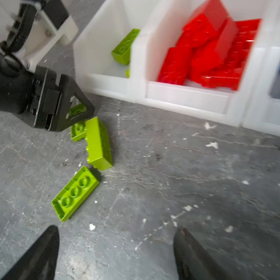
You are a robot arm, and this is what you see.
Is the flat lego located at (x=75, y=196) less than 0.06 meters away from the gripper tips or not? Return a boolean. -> False
